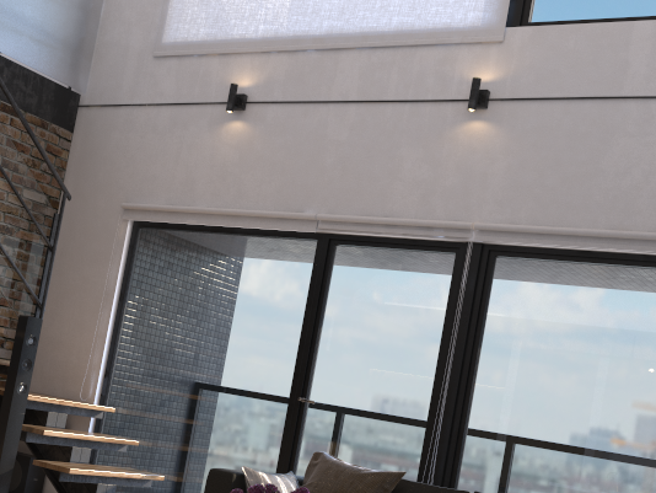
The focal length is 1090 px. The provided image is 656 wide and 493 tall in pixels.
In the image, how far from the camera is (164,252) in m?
7.44

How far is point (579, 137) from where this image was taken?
605cm

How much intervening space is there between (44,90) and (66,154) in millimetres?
490

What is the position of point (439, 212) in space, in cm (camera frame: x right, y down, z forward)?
(64, -19, 637)

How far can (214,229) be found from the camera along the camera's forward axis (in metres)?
7.24

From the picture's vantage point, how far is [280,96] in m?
7.14

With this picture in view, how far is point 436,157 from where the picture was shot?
6461mm

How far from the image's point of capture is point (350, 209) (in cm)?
668

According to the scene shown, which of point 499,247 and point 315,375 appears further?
point 315,375

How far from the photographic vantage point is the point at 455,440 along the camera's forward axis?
6043mm

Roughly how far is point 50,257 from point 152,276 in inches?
39.8

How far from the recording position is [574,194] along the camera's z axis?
5.98 m

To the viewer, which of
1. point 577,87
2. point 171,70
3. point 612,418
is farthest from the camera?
point 171,70

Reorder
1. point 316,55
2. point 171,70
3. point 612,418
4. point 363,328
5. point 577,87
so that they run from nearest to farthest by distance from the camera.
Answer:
point 612,418
point 577,87
point 363,328
point 316,55
point 171,70

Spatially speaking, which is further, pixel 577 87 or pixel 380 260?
pixel 380 260

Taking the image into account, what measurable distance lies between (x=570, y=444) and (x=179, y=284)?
2.87 meters

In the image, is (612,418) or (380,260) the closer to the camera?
(612,418)

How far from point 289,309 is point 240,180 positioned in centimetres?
95

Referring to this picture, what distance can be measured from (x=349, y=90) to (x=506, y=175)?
1.24 m

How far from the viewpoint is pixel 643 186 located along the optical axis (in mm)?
5801

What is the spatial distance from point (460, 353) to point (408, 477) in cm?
77

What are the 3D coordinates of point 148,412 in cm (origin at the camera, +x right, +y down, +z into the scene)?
(-121, 111, 721)

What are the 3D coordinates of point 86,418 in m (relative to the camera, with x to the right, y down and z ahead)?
(-1.67, 1.18, 7.38)
